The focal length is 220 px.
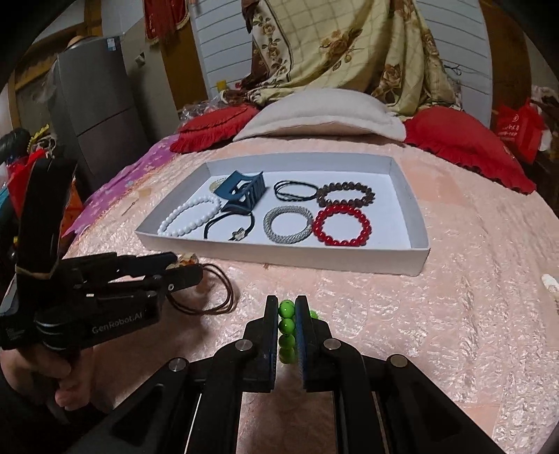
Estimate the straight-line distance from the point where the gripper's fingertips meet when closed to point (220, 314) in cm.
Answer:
7.3

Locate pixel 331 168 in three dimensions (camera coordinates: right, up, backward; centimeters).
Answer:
(8.0, 12.7, -32.4)

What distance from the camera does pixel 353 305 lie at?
0.533 feet

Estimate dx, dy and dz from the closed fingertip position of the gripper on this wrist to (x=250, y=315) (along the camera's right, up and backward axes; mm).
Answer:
(-26, -19, -41)

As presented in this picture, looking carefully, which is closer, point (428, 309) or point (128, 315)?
point (128, 315)

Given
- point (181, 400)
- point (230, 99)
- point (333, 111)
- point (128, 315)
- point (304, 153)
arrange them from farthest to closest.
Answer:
point (230, 99) > point (333, 111) > point (304, 153) > point (128, 315) > point (181, 400)

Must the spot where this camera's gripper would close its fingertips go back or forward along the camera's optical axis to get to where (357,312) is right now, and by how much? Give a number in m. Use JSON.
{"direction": "forward", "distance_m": 0.028}

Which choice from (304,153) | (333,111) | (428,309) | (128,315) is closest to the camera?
(128,315)

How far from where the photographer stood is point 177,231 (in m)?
0.266

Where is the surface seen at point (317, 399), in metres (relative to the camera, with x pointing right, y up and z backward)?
(0.024, -0.099, -0.115)

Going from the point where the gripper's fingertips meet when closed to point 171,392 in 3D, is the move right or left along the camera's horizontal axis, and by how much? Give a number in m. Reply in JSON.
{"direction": "left", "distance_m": 0.035}

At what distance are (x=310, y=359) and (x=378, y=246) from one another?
6.40 inches

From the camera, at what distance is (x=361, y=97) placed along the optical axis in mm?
410

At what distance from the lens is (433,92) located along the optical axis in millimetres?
607

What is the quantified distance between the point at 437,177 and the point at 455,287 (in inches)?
9.16

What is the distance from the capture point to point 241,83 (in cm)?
93.0

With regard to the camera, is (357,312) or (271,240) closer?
(357,312)

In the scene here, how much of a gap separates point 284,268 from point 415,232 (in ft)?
0.451

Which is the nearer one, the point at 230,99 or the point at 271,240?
the point at 271,240

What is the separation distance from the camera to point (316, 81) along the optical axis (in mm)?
783

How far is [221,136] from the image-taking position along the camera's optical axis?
524 mm

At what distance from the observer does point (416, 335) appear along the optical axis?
131mm

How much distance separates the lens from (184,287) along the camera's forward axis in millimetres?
160

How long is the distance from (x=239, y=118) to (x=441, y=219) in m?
0.576

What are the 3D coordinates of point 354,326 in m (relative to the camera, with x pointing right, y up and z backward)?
(0.056, -0.059, -0.150)

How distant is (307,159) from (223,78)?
4.104 feet

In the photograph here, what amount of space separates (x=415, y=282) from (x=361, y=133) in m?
0.388
